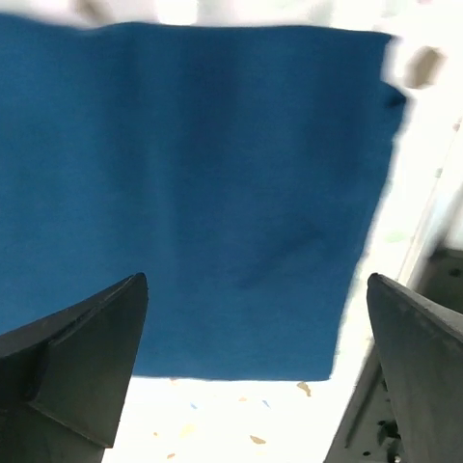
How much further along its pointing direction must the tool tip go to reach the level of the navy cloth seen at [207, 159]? 0.073 m from the fingertips.
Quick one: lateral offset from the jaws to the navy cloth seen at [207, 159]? Roughly 0.025 m to the left for the navy cloth seen at [207, 159].
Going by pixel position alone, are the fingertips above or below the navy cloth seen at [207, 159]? The fingertips appear below the navy cloth seen at [207, 159] in the photo.
